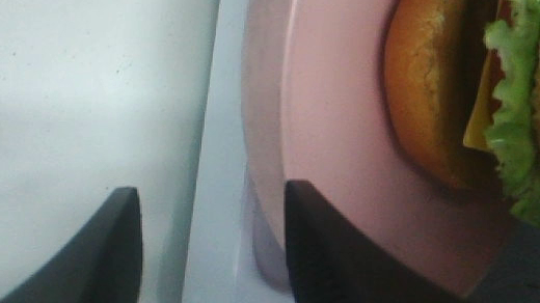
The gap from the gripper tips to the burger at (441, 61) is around thirteen centimetres.
